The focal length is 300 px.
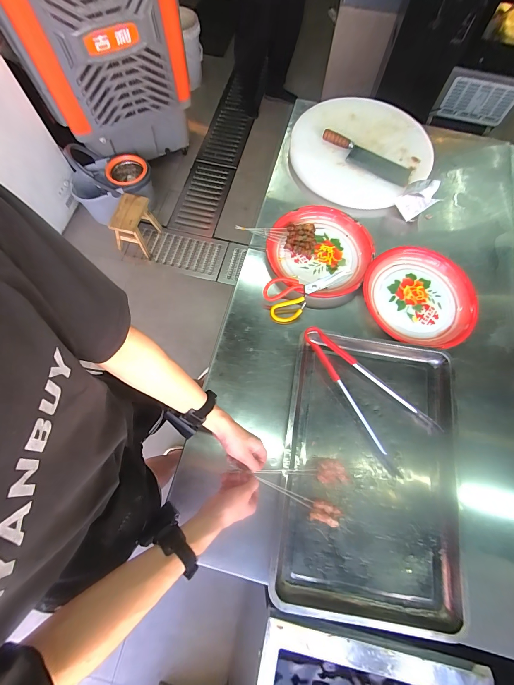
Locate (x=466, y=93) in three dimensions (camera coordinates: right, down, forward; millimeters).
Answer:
(1286, -1527, 1842)

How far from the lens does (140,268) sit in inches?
70.29

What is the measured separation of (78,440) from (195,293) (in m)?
1.475

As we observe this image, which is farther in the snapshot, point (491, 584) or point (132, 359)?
point (491, 584)

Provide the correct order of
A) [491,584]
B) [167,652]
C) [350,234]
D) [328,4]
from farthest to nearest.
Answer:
[328,4] → [167,652] → [350,234] → [491,584]

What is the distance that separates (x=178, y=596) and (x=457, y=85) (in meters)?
3.093

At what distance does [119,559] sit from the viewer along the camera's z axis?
0.443 metres

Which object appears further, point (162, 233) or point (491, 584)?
point (162, 233)

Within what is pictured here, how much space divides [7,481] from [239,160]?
2252mm

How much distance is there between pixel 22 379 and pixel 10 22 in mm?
1739

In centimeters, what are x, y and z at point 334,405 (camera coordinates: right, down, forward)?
(19.3, 15.6, 74.9)

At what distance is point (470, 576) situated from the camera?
2.042 feet

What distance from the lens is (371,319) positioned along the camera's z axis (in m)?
0.821

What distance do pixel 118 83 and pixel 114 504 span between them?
177.2 cm

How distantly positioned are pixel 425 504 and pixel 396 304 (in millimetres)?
495

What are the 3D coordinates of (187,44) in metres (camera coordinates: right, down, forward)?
(-0.465, -1.984, 2.001)

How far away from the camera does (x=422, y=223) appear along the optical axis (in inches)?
37.31

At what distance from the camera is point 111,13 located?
1.175m

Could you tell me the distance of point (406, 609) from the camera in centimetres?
59.3

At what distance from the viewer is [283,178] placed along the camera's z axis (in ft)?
3.329

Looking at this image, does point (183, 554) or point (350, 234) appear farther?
point (350, 234)

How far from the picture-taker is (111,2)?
1155 millimetres

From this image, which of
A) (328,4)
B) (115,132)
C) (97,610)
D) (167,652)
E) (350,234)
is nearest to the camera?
(97,610)
